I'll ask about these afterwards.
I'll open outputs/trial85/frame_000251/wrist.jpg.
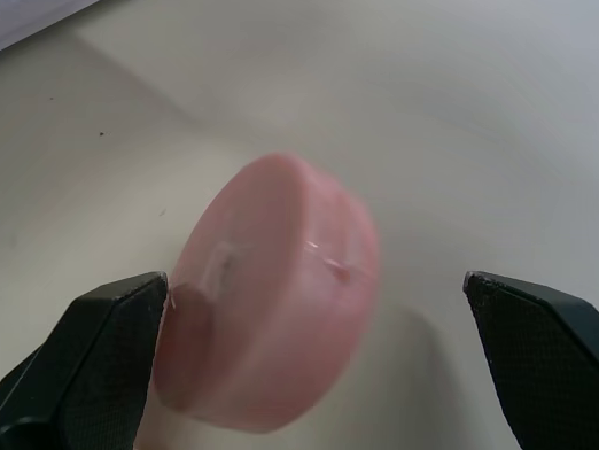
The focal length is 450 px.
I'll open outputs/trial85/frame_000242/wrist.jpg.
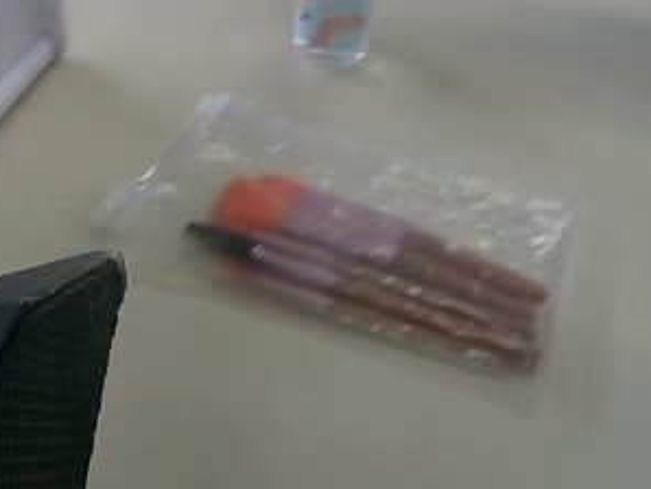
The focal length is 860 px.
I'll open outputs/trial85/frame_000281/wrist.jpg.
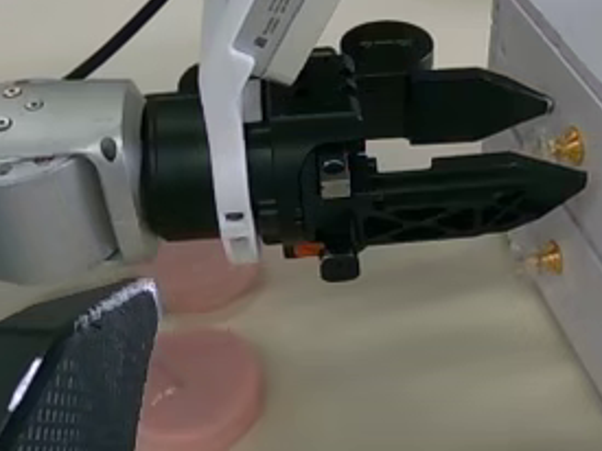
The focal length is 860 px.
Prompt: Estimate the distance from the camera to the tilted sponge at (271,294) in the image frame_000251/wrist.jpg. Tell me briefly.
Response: Approximately 7.1 centimetres.

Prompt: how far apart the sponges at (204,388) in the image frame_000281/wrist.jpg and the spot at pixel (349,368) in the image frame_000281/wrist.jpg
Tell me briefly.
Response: About 5.7 centimetres apart.

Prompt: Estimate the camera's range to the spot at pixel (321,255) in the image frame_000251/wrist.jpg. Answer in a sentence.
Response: The spot at pixel (321,255) in the image frame_000251/wrist.jpg sits about 7.4 centimetres away.

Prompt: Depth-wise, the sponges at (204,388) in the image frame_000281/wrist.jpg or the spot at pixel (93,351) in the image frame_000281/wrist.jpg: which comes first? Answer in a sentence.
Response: It looks like the spot at pixel (93,351) in the image frame_000281/wrist.jpg is nearer.

